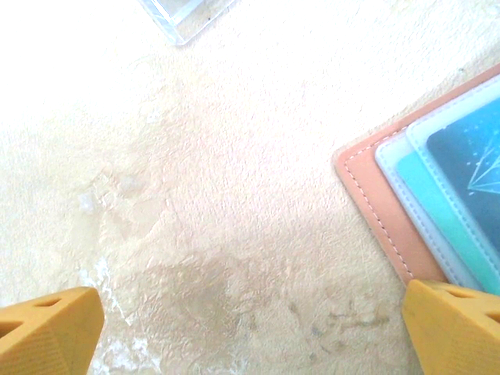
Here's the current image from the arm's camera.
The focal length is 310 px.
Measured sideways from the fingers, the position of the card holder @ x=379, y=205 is 4 cm right.
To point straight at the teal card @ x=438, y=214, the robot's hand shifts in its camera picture up.
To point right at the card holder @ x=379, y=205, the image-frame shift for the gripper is up.
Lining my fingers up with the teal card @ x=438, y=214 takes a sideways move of 6 cm right.
